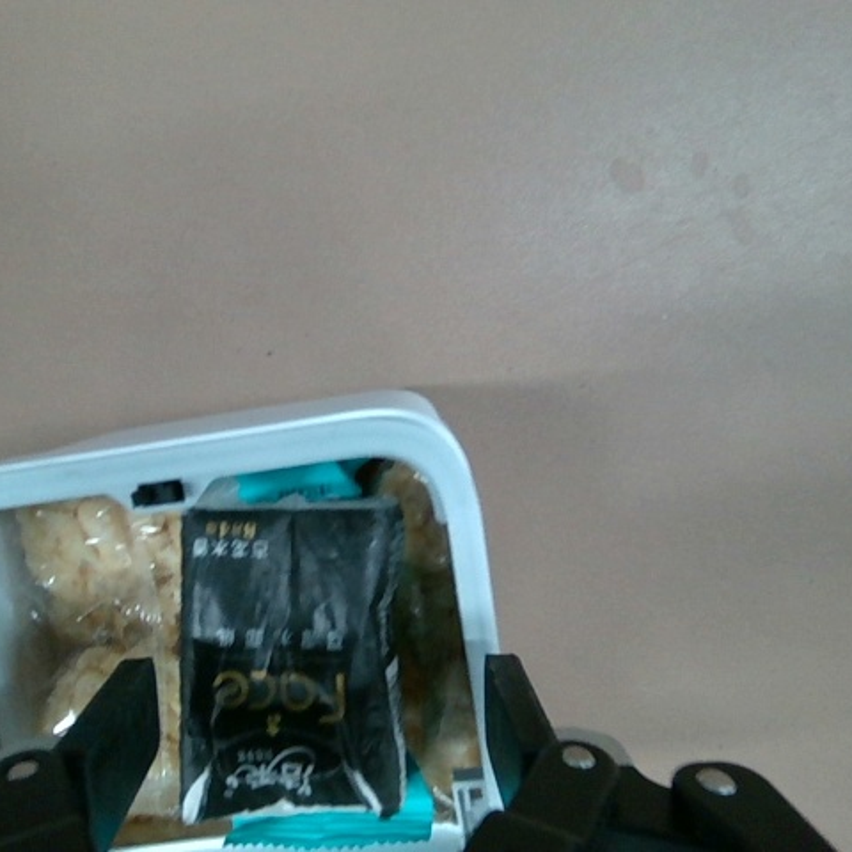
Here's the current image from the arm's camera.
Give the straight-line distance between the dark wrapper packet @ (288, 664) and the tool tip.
0.9 cm from the fingertips.
